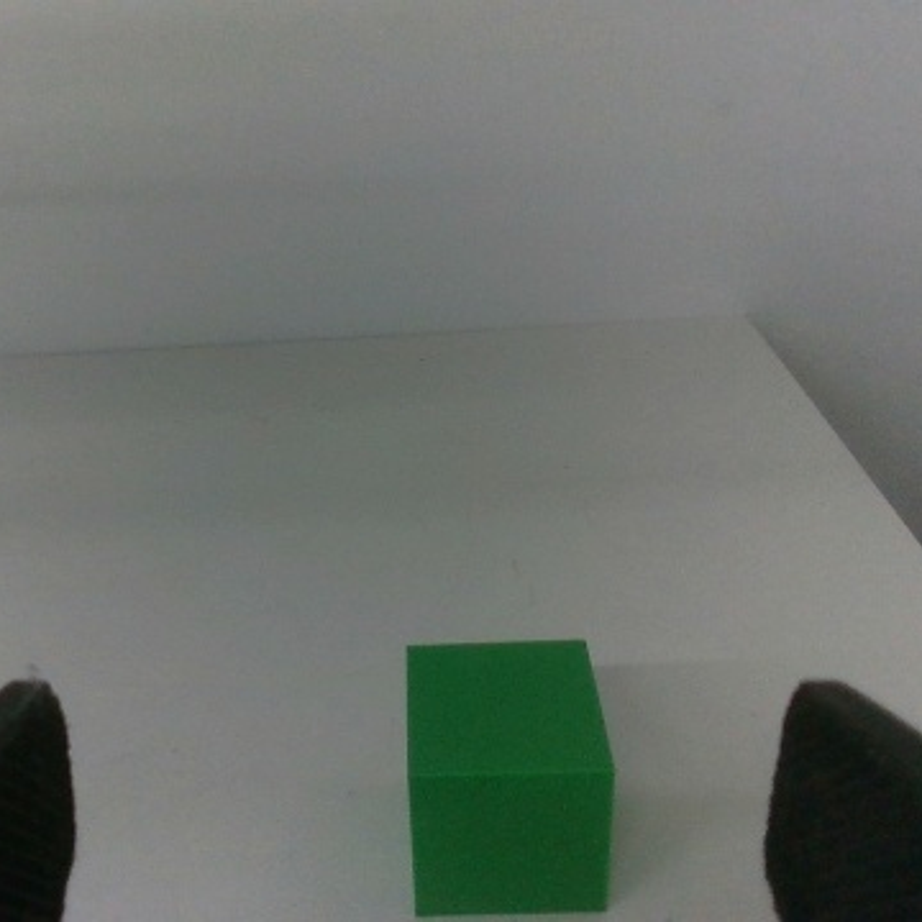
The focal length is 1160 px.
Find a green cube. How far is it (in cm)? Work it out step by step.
Pixel: (508, 738)
Edges: (411, 780), (613, 774)
Span in the image = sqrt((613 - 411)^2 + (780 - 774)^2) = 202 px
Actual span: about 5.0 cm
Distance from the camera = focal length * actual span / span in the image = 1160 * 5.0 / 202 = 28.7 cm
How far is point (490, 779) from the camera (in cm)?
28.6
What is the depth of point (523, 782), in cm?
28.6
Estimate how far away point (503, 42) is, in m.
0.58
